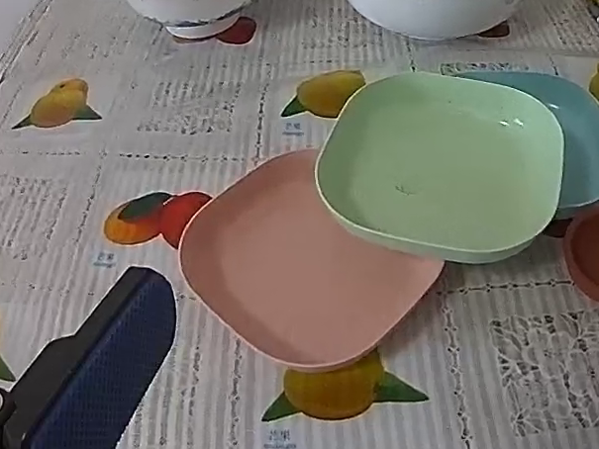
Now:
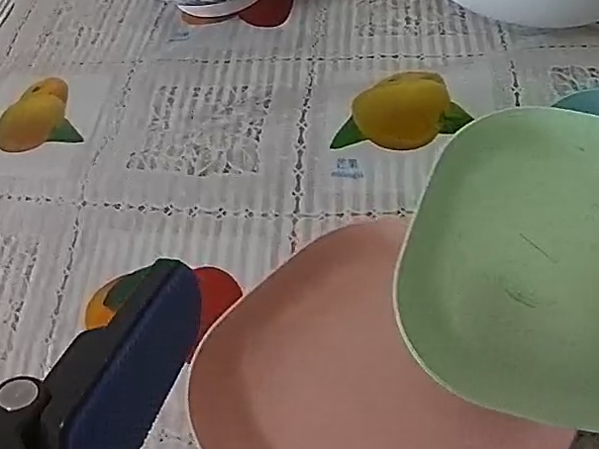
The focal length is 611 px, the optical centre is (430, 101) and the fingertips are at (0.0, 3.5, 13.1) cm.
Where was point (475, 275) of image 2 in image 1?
[372, 177]
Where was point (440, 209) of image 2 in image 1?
[346, 138]
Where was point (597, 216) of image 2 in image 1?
[456, 139]
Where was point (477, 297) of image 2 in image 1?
[374, 190]
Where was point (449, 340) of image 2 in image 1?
[355, 212]
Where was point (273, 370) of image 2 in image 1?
[239, 245]
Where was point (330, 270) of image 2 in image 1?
[279, 183]
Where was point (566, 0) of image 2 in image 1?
[453, 15]
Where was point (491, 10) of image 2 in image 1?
[400, 26]
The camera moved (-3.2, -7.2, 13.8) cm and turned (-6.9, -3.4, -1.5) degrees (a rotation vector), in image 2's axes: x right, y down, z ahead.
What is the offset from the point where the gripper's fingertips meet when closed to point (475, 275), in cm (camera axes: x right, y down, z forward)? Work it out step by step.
Match in image 1: (372, 177)
Lens distortion: small
Without the rotation = (372, 177) rotated by (6.9, 3.4, 1.5) degrees = (408, 102)
Shift in y = 102 − 275 = -173 px
Pixels from centre = 102 − 101 = 1 px
Depth = (focal length × move down − pixels from centre × move ahead) ÷ shift = (611 × (-7.2) − 1 × 13.8) ÷ (-173) = (-4399.2 − 13.8) ÷ (-173) = -4413 ÷ (-173) = 25.5 cm
Right of the camera ≈ 1.9 cm
Down from the camera ≈ 7.5 cm
Offset = (right, down, depth) − fingertips = (1.9, 7.5, 25.5) − (0.0, 3.5, 13.1) = (1.9, 4.0, 12.4) cm
Would the fingertips close on that exact spot? no
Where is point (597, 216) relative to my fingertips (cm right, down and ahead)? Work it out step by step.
Match in image 1: (456, 139)
Lens distortion: small
Without the rotation = (456, 139) rotated by (6.9, 3.4, 1.5) degrees = (492, 66)
Shift in y = 66 − 216 = -150 px
Pixels from centre = 66 − 101 = -35 px
Depth = (focal length × move down − pixels from centre × move ahead) ÷ shift = (611 × (-7.2) − (-35) × 13.8) ÷ (-150) = (-4399.2 − (-483)) ÷ (-150) = -3916.2 ÷ (-150) = 26.1 cm
Right of the camera ≈ 7.4 cm
Down from the camera ≈ 5.1 cm
Offset = (right, down, depth) − fingertips = (7.4, 5.1, 26.1) − (0.0, 3.5, 13.1) = (7.4, 1.6, 13.0) cm
Would the fingertips close on that exact spot? no
